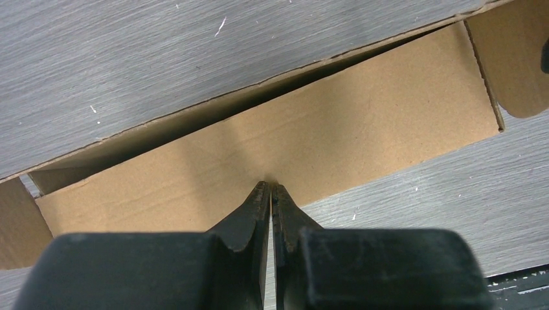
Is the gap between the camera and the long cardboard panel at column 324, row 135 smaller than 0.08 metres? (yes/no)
no
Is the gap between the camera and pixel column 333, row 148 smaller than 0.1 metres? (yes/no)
no
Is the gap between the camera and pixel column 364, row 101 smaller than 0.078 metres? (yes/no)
no
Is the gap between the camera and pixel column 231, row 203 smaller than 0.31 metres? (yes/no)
yes
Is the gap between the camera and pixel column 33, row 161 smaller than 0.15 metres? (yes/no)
no
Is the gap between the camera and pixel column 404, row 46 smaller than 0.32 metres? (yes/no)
yes
